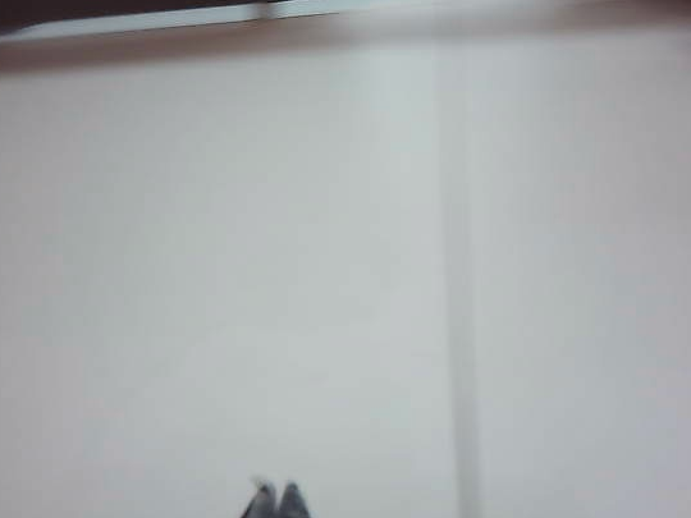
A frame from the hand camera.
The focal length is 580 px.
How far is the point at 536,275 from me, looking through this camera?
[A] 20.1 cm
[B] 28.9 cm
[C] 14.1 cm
B
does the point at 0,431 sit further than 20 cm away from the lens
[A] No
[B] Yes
B
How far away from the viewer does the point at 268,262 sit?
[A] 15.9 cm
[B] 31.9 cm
B
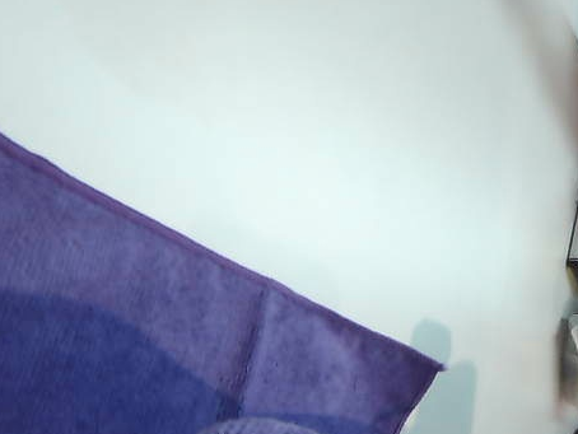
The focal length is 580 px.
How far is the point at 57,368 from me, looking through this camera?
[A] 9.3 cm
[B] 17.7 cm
B
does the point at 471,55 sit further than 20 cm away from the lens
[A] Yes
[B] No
A
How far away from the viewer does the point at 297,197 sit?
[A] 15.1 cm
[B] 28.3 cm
B
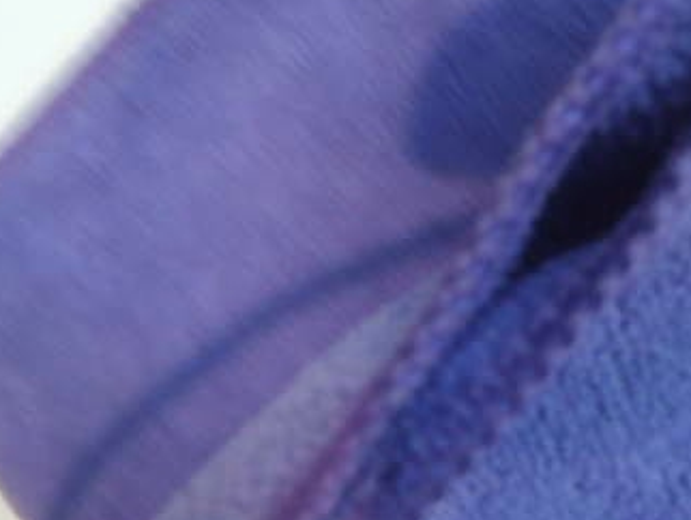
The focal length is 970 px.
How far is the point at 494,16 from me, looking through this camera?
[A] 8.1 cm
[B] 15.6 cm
B
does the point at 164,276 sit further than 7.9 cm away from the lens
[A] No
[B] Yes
B
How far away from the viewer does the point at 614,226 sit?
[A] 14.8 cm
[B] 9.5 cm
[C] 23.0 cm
A
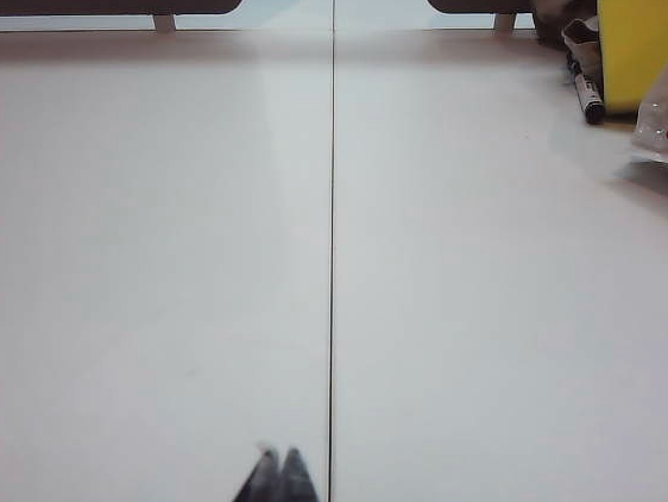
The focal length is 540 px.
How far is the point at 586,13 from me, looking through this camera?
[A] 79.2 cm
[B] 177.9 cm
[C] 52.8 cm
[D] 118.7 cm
C
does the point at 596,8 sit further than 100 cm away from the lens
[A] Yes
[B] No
B
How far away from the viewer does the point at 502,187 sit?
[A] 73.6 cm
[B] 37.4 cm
B
